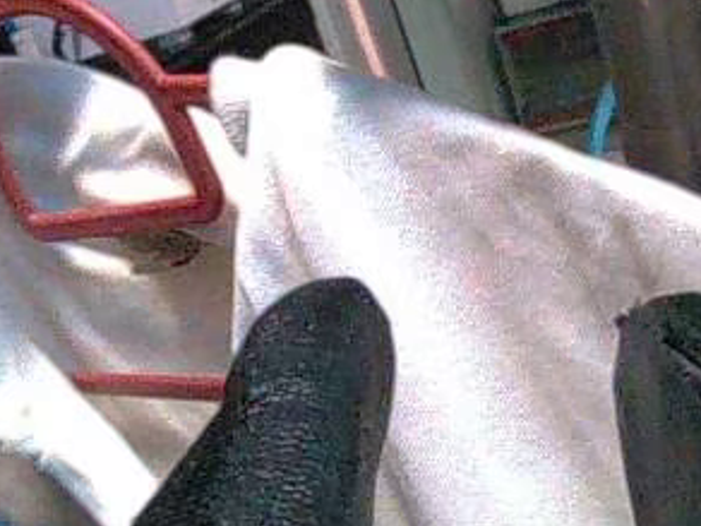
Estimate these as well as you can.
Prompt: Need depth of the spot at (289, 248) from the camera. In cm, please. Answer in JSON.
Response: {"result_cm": 23.2}

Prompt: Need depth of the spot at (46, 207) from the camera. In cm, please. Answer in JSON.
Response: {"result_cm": 30.8}

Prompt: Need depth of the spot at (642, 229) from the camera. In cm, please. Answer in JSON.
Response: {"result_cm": 19.7}

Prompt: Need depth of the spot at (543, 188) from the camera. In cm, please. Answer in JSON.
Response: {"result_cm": 20.7}

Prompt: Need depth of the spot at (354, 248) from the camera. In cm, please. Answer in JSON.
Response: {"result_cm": 22.0}

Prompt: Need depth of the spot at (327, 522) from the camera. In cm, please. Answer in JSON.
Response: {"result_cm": 6.5}

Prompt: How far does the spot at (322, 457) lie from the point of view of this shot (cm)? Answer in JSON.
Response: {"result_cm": 6.9}

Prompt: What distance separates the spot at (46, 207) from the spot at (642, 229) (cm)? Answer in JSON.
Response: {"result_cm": 18.9}

